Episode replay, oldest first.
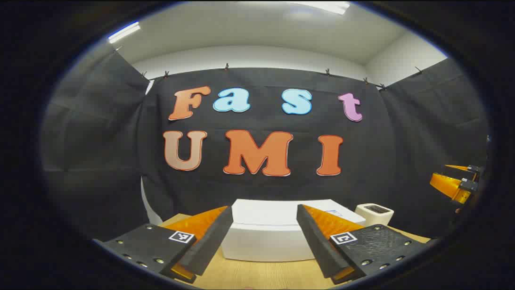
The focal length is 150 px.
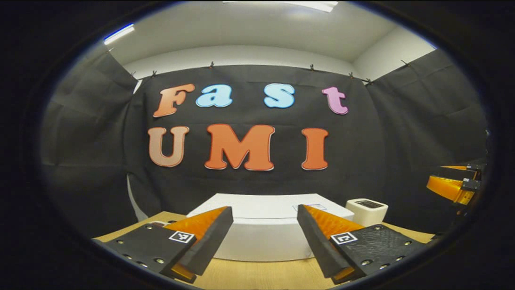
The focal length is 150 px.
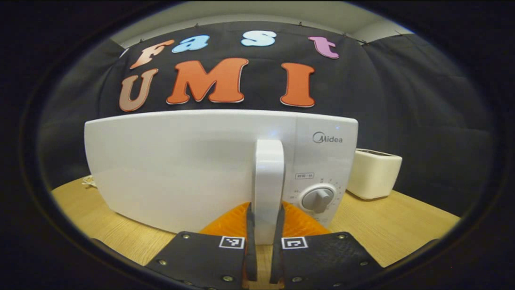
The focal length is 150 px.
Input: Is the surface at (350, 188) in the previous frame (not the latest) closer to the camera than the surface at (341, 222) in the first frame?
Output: Nope
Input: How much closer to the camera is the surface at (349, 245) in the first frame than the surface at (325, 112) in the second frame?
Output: 31.0 in
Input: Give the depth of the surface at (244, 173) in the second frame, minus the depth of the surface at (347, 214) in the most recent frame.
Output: 22.8 in
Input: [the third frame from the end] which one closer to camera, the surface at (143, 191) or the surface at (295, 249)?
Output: The surface at (295, 249)
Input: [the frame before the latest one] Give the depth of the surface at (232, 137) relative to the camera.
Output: 32.6 in
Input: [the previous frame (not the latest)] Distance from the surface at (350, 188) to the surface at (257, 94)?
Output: 35.0 in
